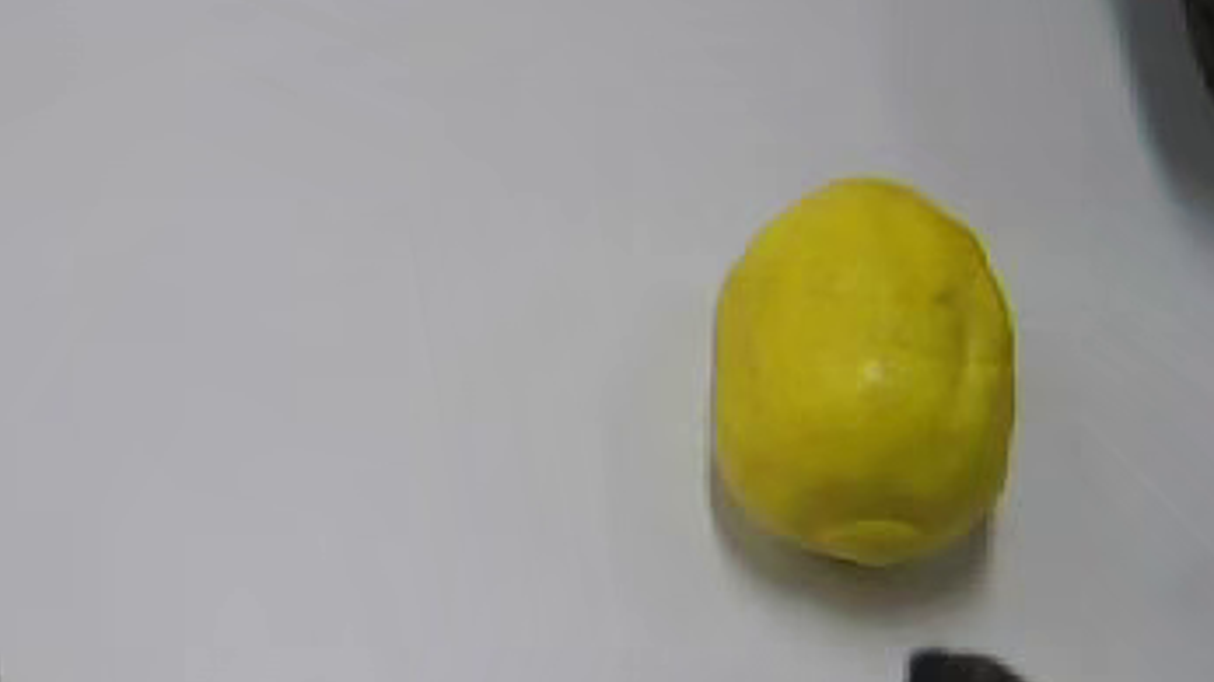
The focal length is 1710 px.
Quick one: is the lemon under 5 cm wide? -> no
